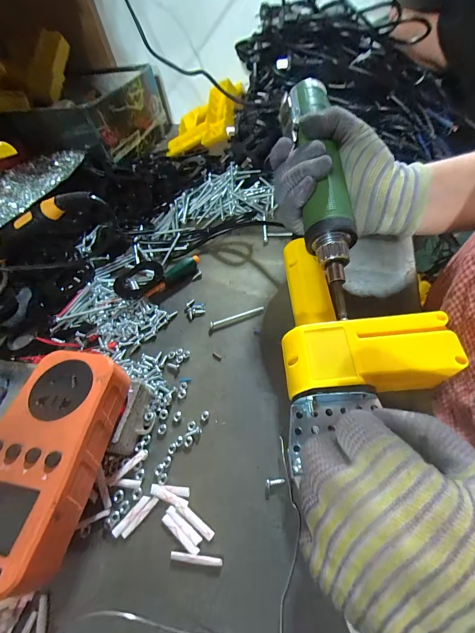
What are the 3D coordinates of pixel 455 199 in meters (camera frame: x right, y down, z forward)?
(0.186, -0.100, 0.249)

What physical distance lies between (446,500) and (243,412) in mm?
143

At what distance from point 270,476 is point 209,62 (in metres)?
0.755

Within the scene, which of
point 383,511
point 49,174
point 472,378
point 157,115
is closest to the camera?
point 383,511

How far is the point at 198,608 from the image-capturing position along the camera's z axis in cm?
16.3

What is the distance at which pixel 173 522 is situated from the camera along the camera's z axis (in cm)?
19.0

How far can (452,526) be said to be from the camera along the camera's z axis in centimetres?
11.1

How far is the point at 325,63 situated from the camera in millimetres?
431

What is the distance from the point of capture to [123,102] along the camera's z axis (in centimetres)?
48.1

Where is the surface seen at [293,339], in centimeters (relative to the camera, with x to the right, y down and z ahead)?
(4.1, 1.7, 21.4)

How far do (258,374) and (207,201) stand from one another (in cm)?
27.6

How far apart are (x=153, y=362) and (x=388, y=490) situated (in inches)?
8.08

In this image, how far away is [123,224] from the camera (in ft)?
1.285

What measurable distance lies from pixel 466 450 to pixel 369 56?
54.8 centimetres

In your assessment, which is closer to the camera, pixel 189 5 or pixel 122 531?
pixel 122 531

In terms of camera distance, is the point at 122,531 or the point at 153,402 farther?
the point at 153,402

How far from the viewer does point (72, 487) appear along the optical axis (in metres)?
0.161

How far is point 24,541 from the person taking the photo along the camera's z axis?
0.140 m

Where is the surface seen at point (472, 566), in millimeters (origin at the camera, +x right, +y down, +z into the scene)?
(87, 92, 107)

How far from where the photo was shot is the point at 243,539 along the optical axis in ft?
0.594

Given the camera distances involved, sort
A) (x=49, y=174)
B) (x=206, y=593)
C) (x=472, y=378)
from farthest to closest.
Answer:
(x=49, y=174) > (x=472, y=378) > (x=206, y=593)

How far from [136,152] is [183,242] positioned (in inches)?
10.84

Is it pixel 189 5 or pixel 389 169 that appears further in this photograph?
pixel 189 5
